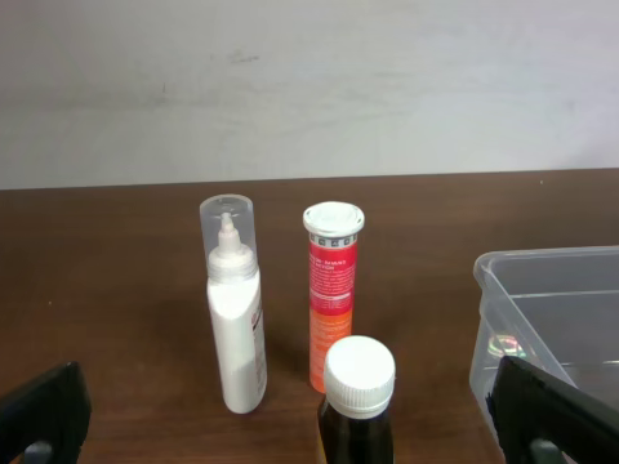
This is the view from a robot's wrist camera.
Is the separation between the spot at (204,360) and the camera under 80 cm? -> Yes.
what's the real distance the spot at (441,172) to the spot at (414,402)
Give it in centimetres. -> I'd say 42.3 cm.
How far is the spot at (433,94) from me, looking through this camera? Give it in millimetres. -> The depth is 579 mm.
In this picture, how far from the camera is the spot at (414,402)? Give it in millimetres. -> Roughly 292 mm.
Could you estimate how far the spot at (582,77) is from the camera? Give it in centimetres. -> I'd say 58.1 cm.
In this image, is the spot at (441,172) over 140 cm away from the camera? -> No.
